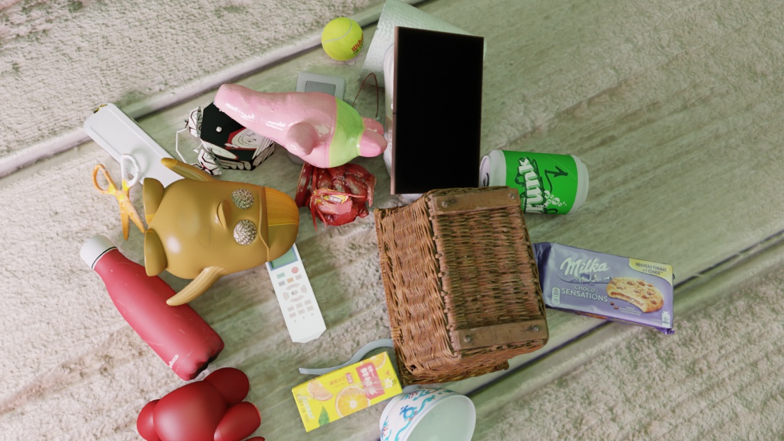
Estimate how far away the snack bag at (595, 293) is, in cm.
90.6
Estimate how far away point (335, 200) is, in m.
0.858
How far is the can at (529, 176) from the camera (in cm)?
92.7
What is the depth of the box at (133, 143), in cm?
94.3
